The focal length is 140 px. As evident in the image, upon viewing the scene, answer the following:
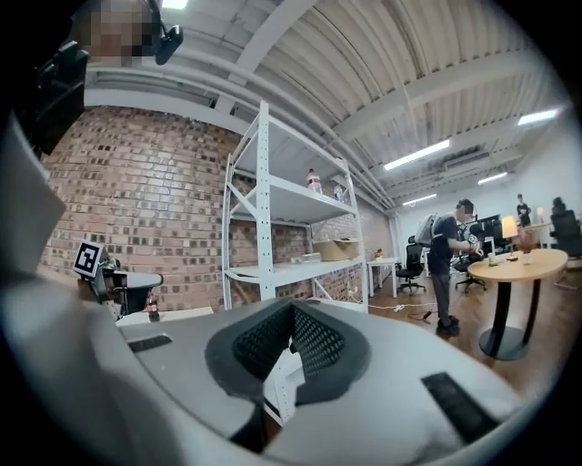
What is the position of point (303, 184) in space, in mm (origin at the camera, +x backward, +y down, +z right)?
(-1523, -508, 141)

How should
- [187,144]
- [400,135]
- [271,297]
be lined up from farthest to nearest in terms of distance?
[400,135], [187,144], [271,297]

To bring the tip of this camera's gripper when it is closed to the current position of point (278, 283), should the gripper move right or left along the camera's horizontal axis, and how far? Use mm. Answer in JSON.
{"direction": "left", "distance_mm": 40}

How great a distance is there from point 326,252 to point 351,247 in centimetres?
18.6

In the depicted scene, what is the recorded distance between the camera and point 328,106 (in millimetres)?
1467

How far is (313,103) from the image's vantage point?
4.787 ft

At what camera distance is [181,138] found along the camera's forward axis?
0.847 metres

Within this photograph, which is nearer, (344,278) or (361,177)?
(344,278)

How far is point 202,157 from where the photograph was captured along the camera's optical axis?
0.963 m

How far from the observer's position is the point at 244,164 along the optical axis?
3.478 feet

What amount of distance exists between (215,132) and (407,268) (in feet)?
13.371

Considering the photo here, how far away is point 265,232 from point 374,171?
138.45 inches

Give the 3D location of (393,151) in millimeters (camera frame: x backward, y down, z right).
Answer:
(-2287, -1639, 2175)

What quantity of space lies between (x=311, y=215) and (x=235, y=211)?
2.056 feet

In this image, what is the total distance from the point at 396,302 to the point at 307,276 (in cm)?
253.6

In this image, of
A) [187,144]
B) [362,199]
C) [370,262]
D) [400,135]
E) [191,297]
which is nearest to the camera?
[191,297]

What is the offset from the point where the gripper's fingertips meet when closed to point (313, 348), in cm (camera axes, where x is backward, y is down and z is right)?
(3.8, 2.1, 2.1)

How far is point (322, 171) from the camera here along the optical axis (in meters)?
1.287

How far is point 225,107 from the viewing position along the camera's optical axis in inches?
42.87

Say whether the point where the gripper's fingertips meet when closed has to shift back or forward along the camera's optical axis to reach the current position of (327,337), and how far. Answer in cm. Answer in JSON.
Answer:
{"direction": "back", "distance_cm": 4.7}

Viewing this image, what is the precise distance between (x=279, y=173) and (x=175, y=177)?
89.2 cm

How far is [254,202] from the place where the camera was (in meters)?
0.811

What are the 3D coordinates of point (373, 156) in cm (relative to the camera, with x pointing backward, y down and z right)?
(-250.9, -157.2, 178.4)

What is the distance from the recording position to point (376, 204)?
425.1 cm

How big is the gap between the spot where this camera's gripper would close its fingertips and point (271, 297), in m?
0.414

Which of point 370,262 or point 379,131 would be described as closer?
point 379,131

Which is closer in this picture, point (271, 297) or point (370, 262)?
point (271, 297)
